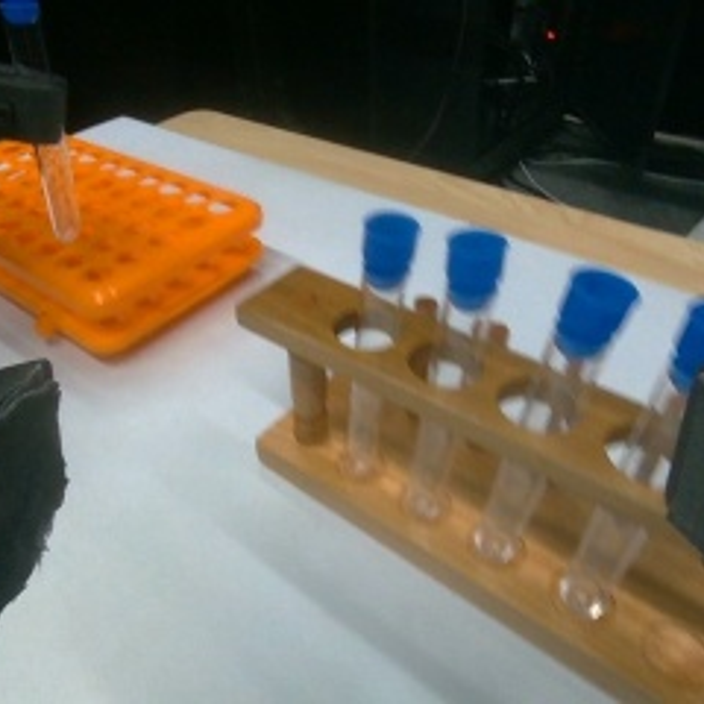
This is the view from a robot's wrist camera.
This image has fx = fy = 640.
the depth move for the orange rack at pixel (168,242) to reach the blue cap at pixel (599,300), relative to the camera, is closer
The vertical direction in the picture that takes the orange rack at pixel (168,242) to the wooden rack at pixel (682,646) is down.
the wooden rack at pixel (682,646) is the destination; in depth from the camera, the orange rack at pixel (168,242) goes closer
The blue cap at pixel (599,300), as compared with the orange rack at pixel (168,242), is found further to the right in the image.
